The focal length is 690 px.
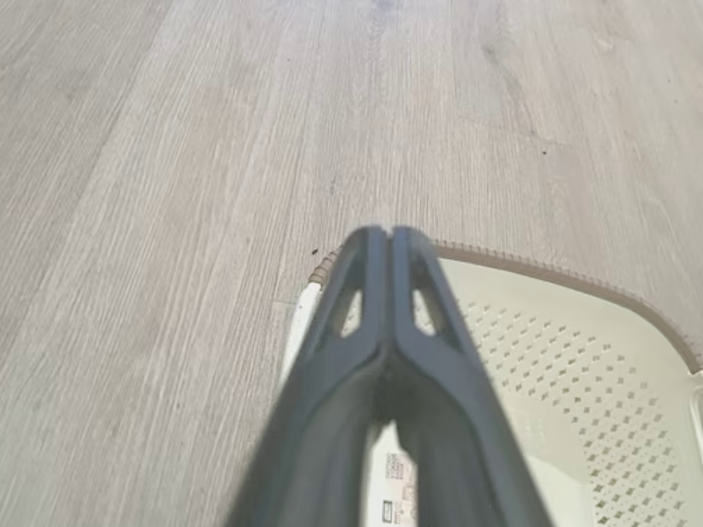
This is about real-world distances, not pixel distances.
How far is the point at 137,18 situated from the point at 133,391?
1.539 ft

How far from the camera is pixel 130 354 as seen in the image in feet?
1.873

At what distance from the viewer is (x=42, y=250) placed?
1.979ft

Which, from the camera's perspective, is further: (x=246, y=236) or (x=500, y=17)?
(x=500, y=17)

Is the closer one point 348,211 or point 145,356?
point 145,356

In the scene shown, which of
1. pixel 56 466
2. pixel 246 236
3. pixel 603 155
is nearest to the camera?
pixel 56 466

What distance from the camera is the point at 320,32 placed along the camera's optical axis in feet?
2.875

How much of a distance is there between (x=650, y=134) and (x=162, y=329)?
717 mm

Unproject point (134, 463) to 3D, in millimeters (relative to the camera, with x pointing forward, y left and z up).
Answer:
(526, 156, -142)

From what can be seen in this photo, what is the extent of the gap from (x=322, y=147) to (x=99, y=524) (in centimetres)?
42.1

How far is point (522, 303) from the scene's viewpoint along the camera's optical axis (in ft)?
1.772

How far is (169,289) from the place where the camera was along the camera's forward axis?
61.2 cm

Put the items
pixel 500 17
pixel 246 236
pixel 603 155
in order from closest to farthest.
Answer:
pixel 246 236 < pixel 603 155 < pixel 500 17

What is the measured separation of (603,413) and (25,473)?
0.437 m

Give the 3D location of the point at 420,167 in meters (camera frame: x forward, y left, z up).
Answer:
(0.774, -0.078, 0.110)

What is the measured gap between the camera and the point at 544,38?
3.322 ft

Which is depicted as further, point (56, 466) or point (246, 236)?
point (246, 236)

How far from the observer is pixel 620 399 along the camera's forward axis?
0.555 meters

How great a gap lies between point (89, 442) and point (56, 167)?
268mm

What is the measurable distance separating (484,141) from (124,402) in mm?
506

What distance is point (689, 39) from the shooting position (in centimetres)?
113.8

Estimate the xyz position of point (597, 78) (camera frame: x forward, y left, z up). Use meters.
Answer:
(0.984, -0.372, 0.279)

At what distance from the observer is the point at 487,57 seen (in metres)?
0.939
